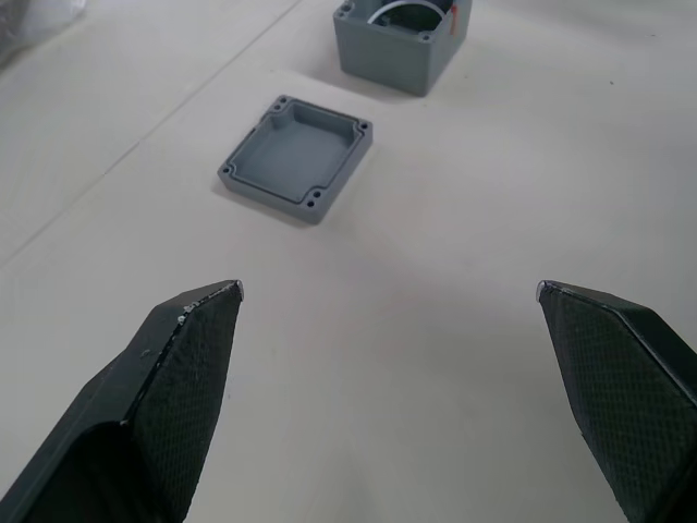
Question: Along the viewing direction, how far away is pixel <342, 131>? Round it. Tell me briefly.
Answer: 29 centimetres, roughly.

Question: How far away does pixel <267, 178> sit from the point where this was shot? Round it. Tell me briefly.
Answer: That's 28 centimetres.

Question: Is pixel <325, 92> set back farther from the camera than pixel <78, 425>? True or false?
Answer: true

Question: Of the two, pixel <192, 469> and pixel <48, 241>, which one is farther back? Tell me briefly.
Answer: That would be pixel <48, 241>.

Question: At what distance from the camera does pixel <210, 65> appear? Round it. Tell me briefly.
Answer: Roughly 34 centimetres.

